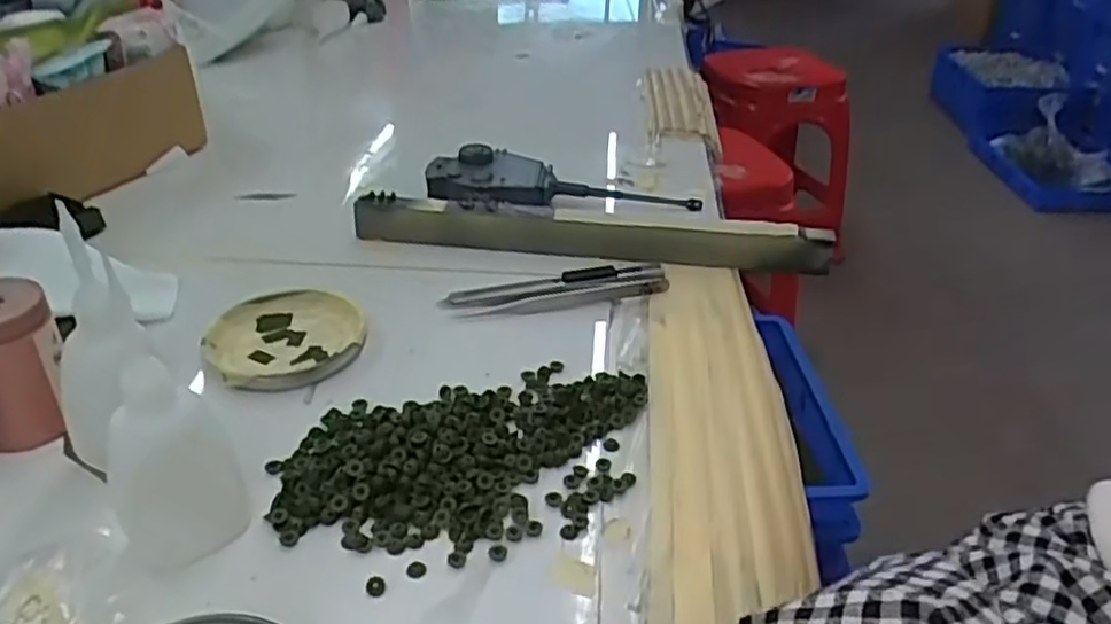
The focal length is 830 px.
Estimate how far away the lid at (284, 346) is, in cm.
43.6
